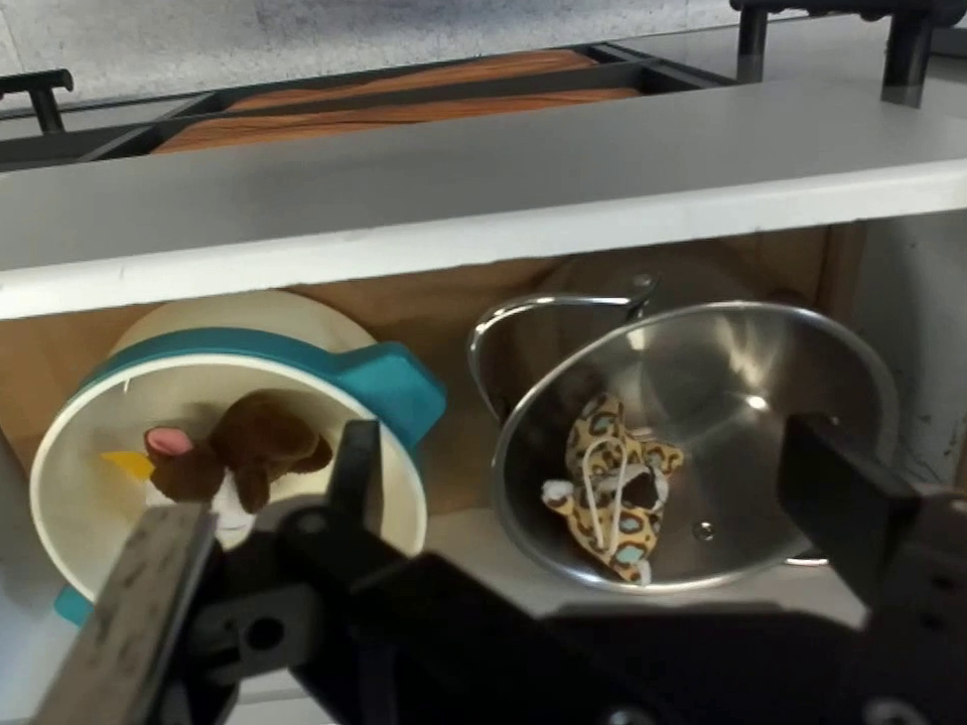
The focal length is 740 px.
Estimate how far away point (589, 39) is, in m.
0.69
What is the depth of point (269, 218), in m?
0.20
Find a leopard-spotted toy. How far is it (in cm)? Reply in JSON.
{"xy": [618, 542], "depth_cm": 25.1}
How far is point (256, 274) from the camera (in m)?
0.18
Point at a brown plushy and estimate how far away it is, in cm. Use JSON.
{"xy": [265, 444], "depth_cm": 25.2}
